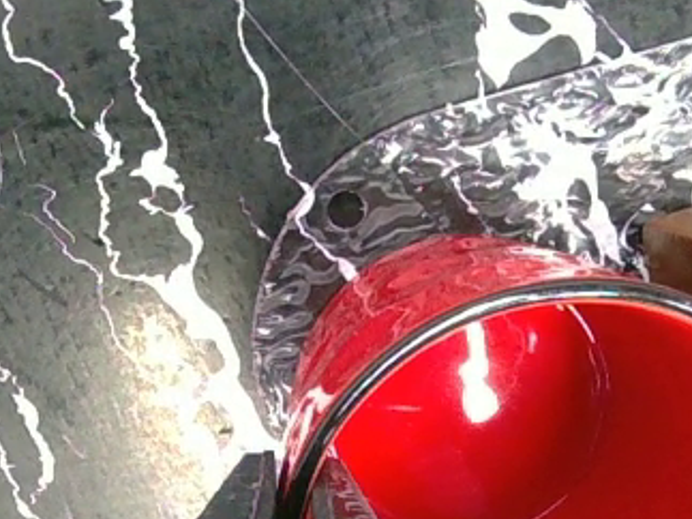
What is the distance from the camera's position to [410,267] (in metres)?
0.176

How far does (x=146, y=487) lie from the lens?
215 mm

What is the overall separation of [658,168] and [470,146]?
46 mm

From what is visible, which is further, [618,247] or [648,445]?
[618,247]

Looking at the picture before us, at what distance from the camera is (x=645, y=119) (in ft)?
0.678

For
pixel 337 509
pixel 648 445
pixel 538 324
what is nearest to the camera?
pixel 337 509

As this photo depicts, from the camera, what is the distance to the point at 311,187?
0.674ft

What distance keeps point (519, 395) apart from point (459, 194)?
5.2cm

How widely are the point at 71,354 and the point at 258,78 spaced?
0.271ft

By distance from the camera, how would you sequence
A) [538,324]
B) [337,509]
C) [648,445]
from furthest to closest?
[538,324], [648,445], [337,509]

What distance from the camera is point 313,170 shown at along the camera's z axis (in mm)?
205

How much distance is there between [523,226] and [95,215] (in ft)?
0.343

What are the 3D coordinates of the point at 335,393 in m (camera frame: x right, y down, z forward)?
(-0.002, 0.021, 0.127)

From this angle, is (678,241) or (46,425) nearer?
(678,241)

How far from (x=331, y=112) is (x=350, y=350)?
0.080m

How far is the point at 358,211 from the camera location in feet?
0.676

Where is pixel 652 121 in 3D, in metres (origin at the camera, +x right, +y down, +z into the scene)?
(0.073, -0.032, 0.207)

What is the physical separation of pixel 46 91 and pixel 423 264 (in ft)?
0.327

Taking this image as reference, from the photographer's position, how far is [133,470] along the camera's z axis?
21.4 cm

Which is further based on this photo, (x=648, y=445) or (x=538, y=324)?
(x=538, y=324)

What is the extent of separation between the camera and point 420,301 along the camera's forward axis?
139mm

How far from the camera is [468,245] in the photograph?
0.180m

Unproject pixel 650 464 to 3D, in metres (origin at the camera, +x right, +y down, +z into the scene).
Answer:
(0.066, 0.044, 0.180)
